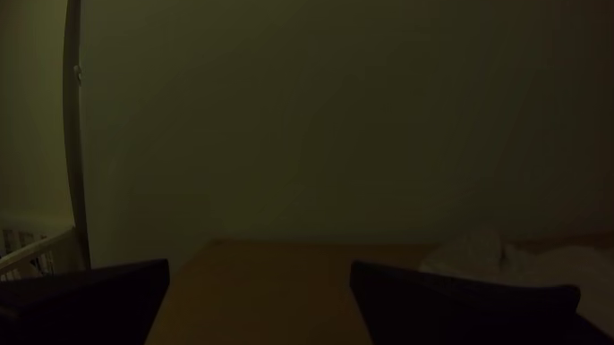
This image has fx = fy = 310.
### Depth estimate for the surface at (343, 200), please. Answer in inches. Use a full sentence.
The distance from the camera to the surface at (343, 200) is 23 in.

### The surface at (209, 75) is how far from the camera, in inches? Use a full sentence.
The surface at (209, 75) is at a depth of 22 in.

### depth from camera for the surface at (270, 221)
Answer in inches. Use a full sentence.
From the look of it, the surface at (270, 221) is 24 in from the camera.

